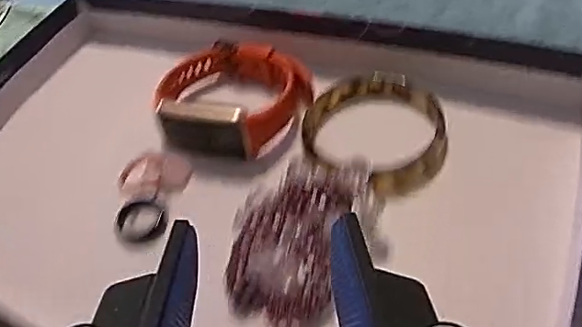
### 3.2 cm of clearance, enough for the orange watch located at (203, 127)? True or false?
False.

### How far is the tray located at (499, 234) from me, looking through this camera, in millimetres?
About 194 mm.

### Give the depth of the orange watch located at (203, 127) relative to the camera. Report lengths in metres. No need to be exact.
About 0.24 m.

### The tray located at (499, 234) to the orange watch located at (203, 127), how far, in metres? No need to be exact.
About 0.13 m.

